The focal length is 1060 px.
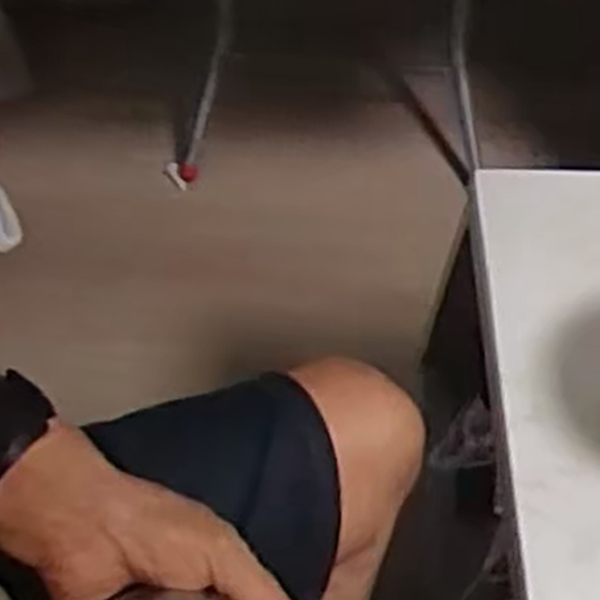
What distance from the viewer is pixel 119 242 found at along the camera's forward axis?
1.240 metres

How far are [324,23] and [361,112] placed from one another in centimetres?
11.9

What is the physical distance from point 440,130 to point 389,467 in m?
0.658

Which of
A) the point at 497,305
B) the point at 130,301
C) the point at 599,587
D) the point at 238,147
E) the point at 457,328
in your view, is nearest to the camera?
the point at 599,587

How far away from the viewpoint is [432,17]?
1.269 meters

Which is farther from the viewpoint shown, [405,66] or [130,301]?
[405,66]

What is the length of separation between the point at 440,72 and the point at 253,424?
720 mm

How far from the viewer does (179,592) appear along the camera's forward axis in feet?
1.618

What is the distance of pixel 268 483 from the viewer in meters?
0.640

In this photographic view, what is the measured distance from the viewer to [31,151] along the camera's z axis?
1.270 metres

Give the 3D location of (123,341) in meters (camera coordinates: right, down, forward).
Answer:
(-0.184, 0.044, 1.125)

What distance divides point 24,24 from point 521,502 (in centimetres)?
92.6

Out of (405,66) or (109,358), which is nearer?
(109,358)

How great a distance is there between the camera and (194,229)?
4.103ft

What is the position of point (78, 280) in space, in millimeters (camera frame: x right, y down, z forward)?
(-248, -21, 1217)

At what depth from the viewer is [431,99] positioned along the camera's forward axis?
127.5cm

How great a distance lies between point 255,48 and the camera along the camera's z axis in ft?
4.384

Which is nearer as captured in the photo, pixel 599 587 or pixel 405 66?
pixel 599 587

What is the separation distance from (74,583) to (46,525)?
0.030 metres

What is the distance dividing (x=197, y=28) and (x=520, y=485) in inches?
32.23

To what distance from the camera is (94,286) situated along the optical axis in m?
1.211

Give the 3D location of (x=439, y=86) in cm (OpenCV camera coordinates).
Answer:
(16.8, -25.6, 127.3)

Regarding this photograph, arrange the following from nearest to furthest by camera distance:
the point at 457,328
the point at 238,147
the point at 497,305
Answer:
1. the point at 497,305
2. the point at 457,328
3. the point at 238,147
